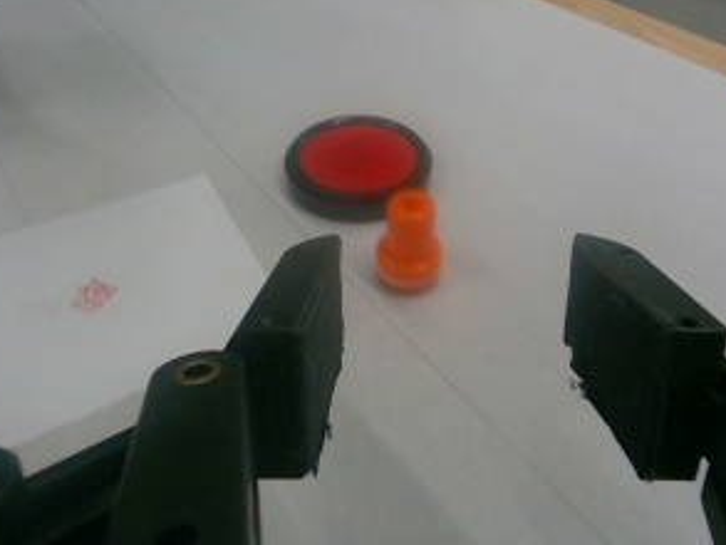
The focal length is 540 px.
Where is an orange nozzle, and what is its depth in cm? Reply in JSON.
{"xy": [410, 246], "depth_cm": 19.8}
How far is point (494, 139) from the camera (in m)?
0.290
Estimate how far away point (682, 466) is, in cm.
7.4
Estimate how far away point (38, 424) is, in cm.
16.9
